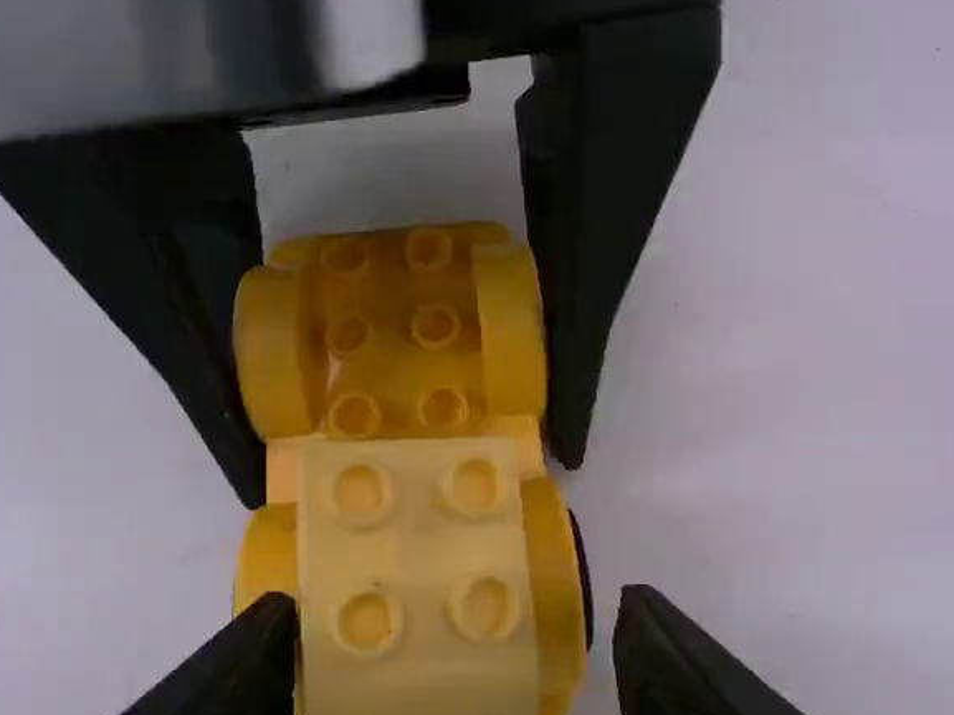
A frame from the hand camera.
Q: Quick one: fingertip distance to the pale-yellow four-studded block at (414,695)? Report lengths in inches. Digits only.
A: 0.5
